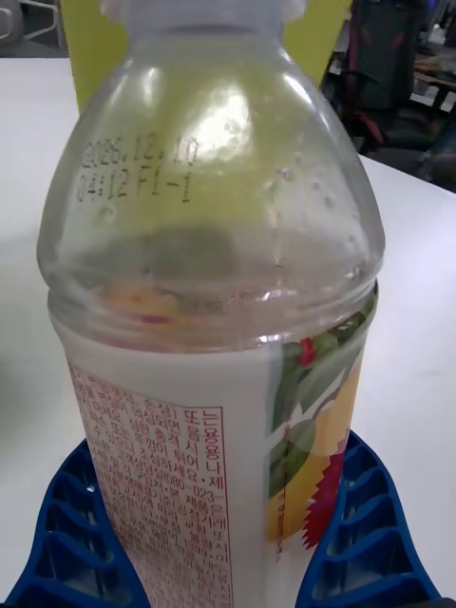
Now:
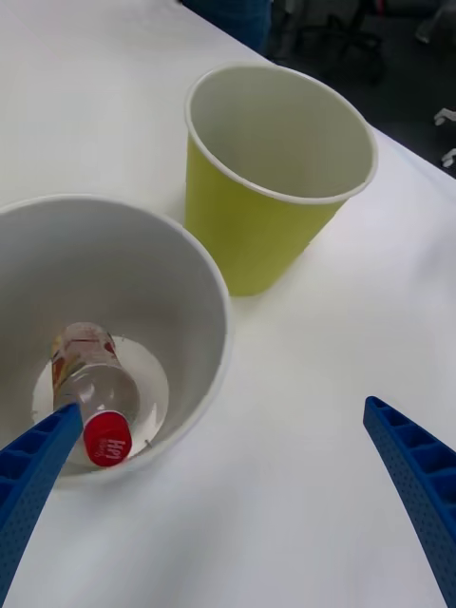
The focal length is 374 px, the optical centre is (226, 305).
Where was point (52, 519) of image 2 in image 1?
out of view
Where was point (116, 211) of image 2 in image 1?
out of view
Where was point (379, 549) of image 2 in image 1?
out of view
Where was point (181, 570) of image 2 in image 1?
out of view
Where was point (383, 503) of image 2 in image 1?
out of view
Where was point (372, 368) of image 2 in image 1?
[419, 408]
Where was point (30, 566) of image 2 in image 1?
out of view
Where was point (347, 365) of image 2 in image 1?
[366, 399]
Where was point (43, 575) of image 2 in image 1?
out of view
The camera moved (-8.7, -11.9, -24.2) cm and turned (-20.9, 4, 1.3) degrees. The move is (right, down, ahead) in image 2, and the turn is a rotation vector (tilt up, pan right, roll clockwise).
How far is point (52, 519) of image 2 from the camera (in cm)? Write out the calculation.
Match in image 1: out of view, so can't triangulate
Depth by eye ≈ 36.9 cm
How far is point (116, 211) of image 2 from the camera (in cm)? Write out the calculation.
Match in image 1: out of view, so can't triangulate
Depth by eye ≈ 31.0 cm
